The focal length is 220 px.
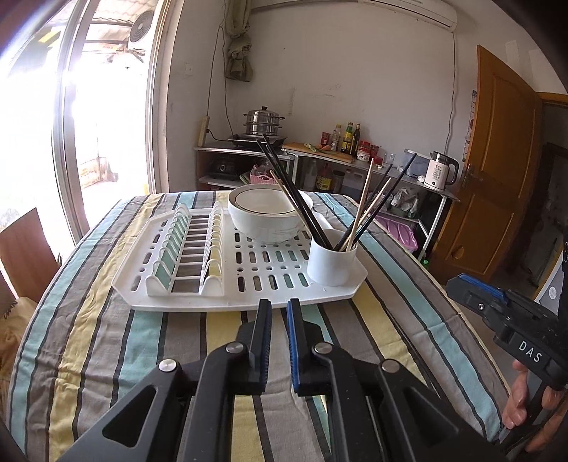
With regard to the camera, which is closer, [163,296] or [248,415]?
[248,415]

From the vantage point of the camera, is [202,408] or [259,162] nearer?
[202,408]

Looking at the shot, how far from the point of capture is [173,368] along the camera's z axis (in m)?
0.064

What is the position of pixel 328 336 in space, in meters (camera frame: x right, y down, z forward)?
(0.059, 0.109, 0.251)

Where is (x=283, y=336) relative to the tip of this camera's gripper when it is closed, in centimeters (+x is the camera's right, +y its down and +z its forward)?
(0.3, 6.9, 11.6)

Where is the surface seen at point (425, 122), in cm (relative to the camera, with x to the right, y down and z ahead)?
(111.6, -98.0, 120.6)

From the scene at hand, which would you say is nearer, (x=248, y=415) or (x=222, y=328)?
(x=248, y=415)

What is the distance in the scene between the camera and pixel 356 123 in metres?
1.408

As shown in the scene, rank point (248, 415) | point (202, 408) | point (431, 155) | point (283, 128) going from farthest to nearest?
point (283, 128), point (431, 155), point (248, 415), point (202, 408)

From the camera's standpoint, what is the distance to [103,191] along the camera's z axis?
217.0 cm

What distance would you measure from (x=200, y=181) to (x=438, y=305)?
5.427 ft

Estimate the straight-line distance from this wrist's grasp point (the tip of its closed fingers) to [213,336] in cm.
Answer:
14.6

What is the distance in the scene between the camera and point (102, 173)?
231.7cm

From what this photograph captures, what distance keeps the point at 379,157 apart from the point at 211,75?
1403 mm

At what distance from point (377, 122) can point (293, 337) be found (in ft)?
5.812

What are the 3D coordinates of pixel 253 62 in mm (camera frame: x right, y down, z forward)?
(-236, -1563, 1326)

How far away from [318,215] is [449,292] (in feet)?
1.273

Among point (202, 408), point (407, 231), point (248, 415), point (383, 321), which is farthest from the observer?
point (407, 231)

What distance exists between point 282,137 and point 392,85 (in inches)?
39.12

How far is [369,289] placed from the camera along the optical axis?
1.088 feet

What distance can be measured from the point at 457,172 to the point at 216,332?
1.488 m

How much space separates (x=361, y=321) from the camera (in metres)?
0.277

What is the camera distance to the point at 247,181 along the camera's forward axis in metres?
1.486

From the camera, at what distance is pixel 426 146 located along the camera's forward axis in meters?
1.298

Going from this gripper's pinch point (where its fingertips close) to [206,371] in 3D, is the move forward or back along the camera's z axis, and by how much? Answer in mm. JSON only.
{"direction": "back", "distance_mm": 67}

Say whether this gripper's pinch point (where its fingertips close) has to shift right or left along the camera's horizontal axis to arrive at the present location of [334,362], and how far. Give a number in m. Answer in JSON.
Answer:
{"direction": "right", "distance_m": 0.019}

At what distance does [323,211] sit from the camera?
570mm
